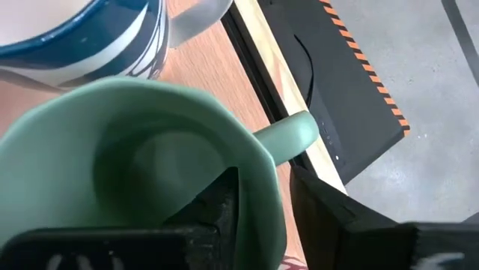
**left/right + up/down from the tool axis to the mug located at column 75, row 41**
Left by 56 mm, up by 57 mm

**How should I move — left/right, up/down — so the gripper aims at the handle located at column 205, row 13?**
Left by 29 mm, up by 69 mm

**How far forward along the gripper's axis does the handle located at column 205, row 13 sit relative to the gripper's fingertips?**
30 mm

